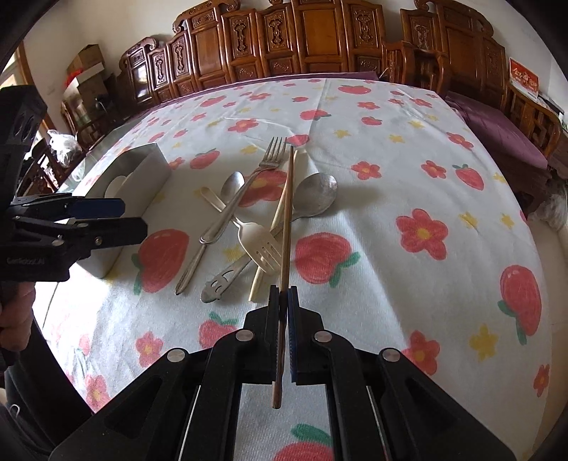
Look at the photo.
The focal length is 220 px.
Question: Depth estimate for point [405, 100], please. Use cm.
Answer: 35.5cm

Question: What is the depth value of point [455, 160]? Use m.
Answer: 0.223m

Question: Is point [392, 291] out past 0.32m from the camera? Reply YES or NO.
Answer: NO

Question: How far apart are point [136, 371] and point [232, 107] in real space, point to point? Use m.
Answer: 0.520m

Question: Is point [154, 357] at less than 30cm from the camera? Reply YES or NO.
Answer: YES

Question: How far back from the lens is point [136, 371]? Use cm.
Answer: 13.7cm

